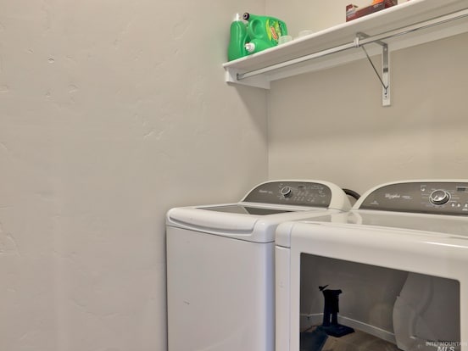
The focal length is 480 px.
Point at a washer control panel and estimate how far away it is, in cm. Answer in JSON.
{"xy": [291, 193], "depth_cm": 252.6}
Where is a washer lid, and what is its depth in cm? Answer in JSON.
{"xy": [243, 209], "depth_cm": 234.8}
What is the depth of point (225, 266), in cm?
204.4
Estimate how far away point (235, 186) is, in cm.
278.2
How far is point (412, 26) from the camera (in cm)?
214.1
